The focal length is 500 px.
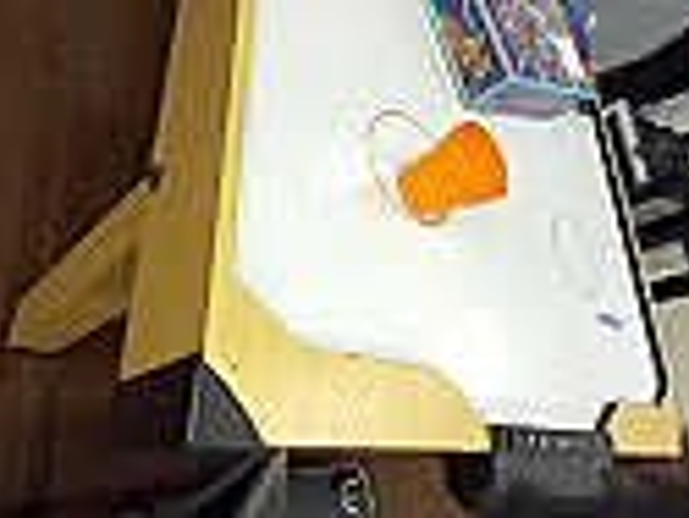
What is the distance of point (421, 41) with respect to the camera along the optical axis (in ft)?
1.991

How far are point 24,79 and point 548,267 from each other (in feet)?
3.544

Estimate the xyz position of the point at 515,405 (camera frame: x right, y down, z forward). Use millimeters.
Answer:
(174, 149, 506)

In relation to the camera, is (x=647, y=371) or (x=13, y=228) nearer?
(x=647, y=371)

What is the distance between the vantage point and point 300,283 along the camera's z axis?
14.46 inches

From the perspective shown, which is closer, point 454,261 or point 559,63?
point 454,261

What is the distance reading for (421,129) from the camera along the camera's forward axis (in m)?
0.544

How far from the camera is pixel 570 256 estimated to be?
0.721 metres

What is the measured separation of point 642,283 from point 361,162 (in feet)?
2.128

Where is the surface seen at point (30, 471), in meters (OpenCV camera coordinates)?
(-0.532, 0.360, 0.855)

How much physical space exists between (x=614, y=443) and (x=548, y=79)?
46.8cm

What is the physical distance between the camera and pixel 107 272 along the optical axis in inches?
21.31

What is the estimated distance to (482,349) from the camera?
495 millimetres

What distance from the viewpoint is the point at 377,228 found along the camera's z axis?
0.445 meters

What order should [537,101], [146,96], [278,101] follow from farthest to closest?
[146,96] → [537,101] → [278,101]

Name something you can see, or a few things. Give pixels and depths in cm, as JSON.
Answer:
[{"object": "orange cup", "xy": [454, 168], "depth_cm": 42.6}]

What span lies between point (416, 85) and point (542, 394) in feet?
1.228

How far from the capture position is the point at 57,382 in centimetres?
92.1
